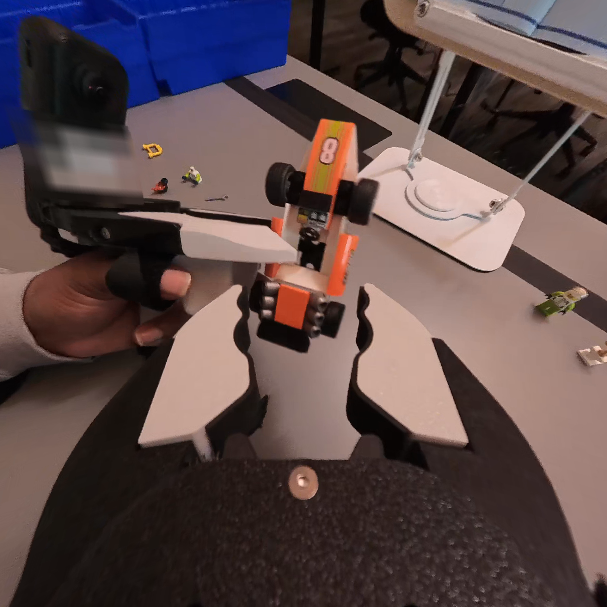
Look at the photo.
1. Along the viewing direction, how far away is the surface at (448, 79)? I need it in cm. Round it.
223 cm
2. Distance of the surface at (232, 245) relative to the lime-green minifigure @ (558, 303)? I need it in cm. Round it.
34 cm
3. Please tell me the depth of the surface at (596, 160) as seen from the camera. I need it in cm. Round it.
173 cm
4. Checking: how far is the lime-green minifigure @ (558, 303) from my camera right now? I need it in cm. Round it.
27 cm
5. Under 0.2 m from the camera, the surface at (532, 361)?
no
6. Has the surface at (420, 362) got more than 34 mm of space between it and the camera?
yes
